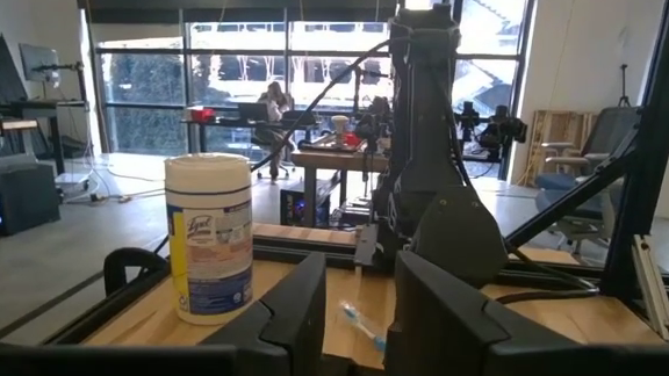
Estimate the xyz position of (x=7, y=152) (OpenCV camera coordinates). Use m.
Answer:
(-2.714, -0.294, 3.058)

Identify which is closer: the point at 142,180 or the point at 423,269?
the point at 423,269

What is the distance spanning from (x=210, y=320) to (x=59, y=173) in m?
4.318

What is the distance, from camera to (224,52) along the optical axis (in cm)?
471.3

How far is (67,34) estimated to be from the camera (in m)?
4.822

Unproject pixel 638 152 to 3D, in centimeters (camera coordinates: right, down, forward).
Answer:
(43.9, -5.1, 54.5)

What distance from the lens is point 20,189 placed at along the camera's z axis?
2.844 metres

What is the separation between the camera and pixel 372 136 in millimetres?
1964

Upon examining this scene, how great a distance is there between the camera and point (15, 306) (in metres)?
1.907

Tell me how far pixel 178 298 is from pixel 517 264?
21.41 inches

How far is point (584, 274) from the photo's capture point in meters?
0.623

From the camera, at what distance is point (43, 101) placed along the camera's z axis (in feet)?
11.480

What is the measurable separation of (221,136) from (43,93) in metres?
1.793

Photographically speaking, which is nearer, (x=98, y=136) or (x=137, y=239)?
(x=137, y=239)

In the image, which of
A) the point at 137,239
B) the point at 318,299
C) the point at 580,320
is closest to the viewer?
the point at 318,299

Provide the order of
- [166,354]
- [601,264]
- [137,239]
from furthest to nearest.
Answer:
[137,239] → [601,264] → [166,354]

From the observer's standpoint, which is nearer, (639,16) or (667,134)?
(667,134)

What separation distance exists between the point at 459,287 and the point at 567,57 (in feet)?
15.654

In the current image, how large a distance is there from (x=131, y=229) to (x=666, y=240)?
4486 mm

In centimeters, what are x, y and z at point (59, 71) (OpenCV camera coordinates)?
(-280.7, -119.3, 379.1)

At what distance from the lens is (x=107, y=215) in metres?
3.336

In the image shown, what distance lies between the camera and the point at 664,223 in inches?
140.95

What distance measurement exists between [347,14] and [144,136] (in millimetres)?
3084
